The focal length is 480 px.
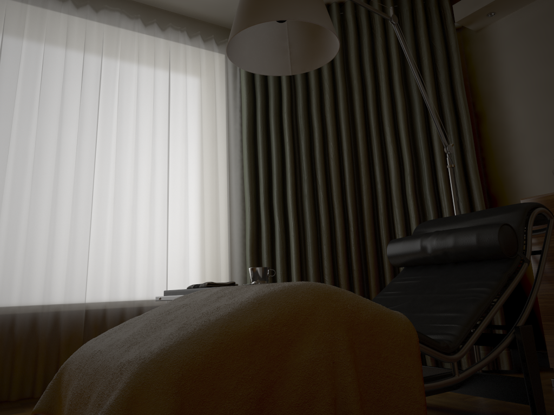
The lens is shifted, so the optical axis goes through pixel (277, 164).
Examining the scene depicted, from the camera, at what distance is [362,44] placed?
10.9ft

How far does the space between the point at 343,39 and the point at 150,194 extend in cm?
173

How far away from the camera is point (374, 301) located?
201 centimetres

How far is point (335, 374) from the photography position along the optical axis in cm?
114

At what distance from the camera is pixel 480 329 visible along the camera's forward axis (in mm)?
1527

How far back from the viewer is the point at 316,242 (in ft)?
9.93

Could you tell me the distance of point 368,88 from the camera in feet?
10.7

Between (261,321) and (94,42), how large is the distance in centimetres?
247

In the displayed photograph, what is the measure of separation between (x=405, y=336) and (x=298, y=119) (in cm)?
212

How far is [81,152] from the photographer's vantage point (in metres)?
2.76

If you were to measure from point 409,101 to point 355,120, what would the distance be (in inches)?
15.1

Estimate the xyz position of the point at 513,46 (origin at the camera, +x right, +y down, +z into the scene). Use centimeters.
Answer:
(151, -76, 306)

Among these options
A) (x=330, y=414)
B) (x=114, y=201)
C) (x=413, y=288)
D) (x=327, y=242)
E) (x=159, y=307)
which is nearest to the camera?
(x=330, y=414)

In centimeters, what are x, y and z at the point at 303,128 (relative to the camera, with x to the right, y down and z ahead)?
(18, -24, 322)

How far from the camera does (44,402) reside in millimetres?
1288

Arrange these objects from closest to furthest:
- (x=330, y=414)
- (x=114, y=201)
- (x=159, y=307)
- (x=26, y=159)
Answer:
(x=330, y=414) → (x=159, y=307) → (x=26, y=159) → (x=114, y=201)

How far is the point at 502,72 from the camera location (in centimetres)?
310

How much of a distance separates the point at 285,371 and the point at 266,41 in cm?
143

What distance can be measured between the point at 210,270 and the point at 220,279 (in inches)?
3.3

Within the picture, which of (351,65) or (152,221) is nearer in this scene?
(152,221)

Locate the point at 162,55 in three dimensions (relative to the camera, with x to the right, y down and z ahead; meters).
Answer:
(-0.78, -0.74, 3.24)

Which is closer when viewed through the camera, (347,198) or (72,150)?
(72,150)

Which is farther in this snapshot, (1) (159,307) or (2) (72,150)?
(2) (72,150)
